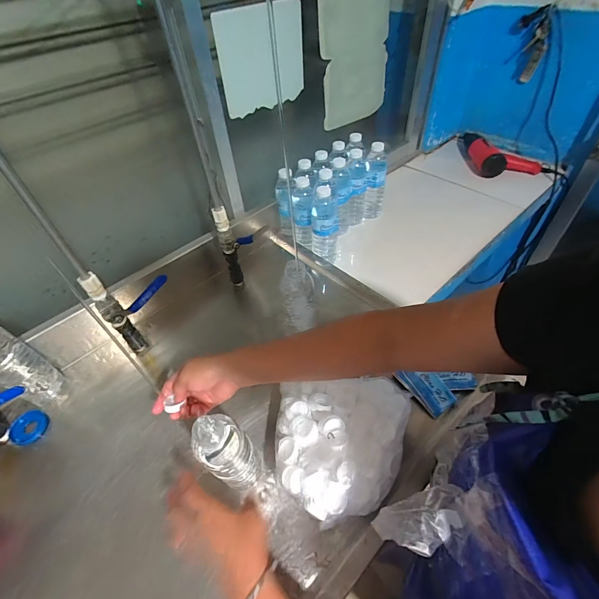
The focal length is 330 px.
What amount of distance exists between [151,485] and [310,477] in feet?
0.875

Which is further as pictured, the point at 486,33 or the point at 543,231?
the point at 543,231

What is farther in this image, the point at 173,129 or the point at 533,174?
the point at 533,174

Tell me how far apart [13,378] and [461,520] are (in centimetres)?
66.0

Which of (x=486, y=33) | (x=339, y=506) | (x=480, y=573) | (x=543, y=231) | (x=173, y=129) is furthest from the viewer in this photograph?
(x=543, y=231)

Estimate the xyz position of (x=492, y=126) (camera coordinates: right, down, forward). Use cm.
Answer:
(67.1, -60.1, 114.6)

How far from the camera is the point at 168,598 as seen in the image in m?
0.427

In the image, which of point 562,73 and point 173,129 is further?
point 562,73

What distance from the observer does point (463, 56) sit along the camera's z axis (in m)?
1.017

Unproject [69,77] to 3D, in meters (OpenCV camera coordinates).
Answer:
(-0.451, -0.436, 0.647)

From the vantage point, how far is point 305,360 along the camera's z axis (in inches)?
17.34

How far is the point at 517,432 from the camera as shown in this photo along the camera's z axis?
0.244 meters

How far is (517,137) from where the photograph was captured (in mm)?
1129

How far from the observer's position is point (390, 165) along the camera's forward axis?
1.128 meters

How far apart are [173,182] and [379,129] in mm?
795

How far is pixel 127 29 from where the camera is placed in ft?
2.183

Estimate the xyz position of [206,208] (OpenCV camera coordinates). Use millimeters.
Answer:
(-222, -218, 787)

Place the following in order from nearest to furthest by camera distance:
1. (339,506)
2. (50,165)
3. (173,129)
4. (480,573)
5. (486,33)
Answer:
(480,573) < (339,506) < (50,165) < (173,129) < (486,33)

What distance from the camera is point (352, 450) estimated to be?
422 mm

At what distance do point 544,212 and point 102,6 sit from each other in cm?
130.9

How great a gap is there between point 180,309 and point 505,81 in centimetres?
121.0

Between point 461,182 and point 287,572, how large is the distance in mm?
1130

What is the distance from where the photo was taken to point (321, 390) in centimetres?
52.1
